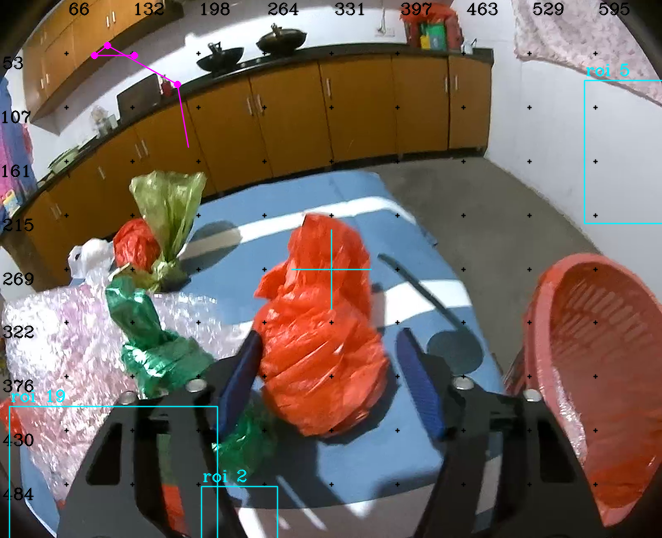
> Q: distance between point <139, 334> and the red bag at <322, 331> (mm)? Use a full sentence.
The segment joining point <139, 334> and the red bag at <322, 331> has a length of 82 mm.
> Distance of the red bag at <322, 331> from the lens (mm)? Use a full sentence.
The distance between the lens and the red bag at <322, 331> is 102 mm.
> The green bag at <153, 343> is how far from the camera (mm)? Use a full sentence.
The green bag at <153, 343> appears at a camera distance of 90 mm.
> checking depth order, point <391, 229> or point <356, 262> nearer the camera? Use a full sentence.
Of point <391, 229> and point <356, 262>, the lower depth value goes to point <356, 262>.
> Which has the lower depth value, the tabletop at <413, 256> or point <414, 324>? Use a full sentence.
For the tabletop at <413, 256> versus point <414, 324>, closer to the camera is point <414, 324>.
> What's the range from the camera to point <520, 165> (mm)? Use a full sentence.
The scene depth at point <520, 165> is 1212 mm.
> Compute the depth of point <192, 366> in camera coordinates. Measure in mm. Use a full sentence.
Point <192, 366> lies at roughly 92 mm from the camera.
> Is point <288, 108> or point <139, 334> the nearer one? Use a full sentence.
When point <288, 108> and point <139, 334> are compared by distance to the camera, the closer is point <139, 334>.
